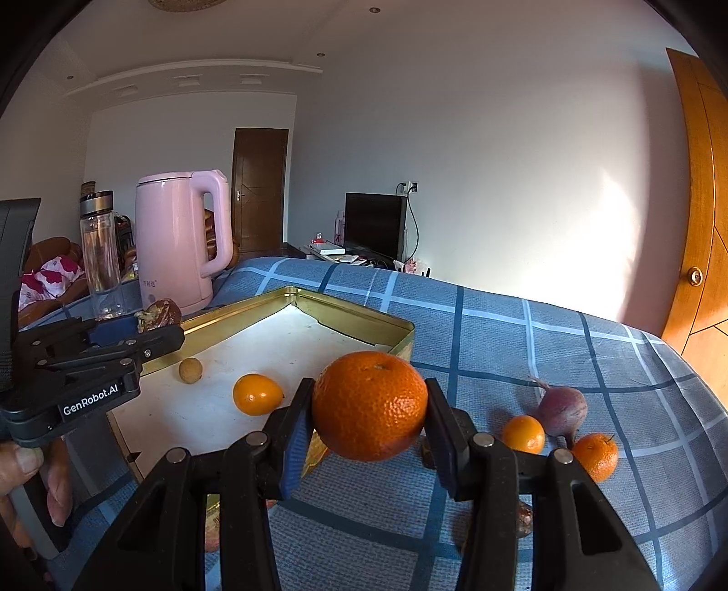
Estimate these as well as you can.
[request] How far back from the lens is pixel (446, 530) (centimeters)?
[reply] 13.2 cm
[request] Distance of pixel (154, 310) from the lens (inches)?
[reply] 6.2 in
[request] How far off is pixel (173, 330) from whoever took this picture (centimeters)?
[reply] 15.4 cm
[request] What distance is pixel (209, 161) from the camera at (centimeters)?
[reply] 323.7 cm
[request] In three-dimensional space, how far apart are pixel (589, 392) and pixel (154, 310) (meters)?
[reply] 0.443 m
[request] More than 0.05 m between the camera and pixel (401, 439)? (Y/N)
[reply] Y
